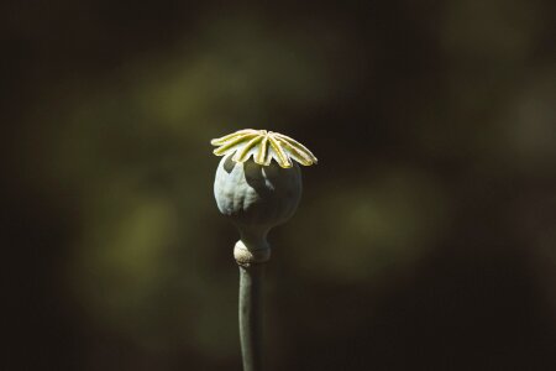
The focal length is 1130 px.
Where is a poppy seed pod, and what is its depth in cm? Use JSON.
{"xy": [258, 186], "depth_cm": 40.3}
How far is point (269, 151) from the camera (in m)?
0.406
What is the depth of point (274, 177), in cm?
40.5
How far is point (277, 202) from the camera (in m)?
0.404
